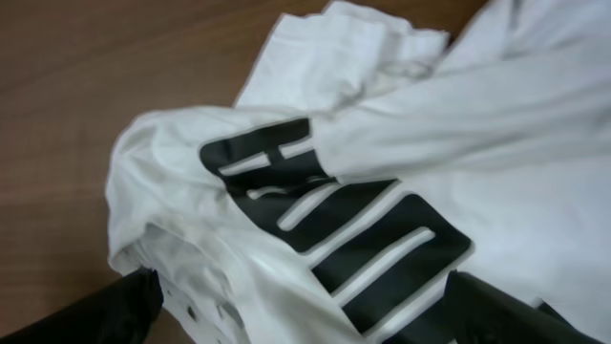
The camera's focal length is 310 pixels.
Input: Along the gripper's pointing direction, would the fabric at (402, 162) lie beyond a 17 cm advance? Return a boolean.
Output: False
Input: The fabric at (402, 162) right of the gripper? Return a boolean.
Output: True
